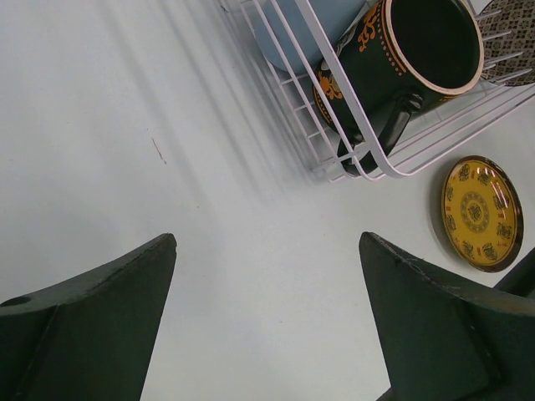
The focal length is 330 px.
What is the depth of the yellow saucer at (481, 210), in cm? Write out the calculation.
Real size ≈ 14.8 cm
Opposite edges: (464, 159), (501, 270)
Apparent size = √((501 - 464)² + (270 - 159)²) = 117 px
Distance from the camera = focal length × real size / apparent size = 330 × 14.8 / 117 = 41.7 cm
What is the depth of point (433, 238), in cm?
39.6
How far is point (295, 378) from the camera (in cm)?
30.1
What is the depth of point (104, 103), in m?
0.268
